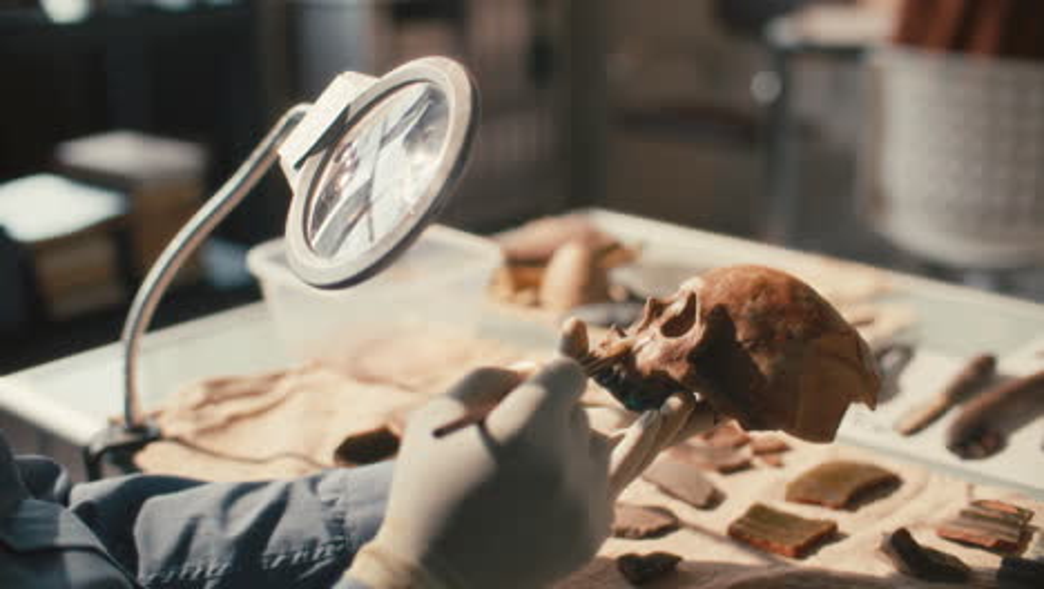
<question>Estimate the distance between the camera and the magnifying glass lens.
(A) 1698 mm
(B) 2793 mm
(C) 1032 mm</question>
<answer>(C)</answer>
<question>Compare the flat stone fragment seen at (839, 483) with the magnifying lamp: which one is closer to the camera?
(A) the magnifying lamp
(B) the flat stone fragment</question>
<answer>(A)</answer>
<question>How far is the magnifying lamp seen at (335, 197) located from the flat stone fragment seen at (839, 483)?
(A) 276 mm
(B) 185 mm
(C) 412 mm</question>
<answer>(C)</answer>
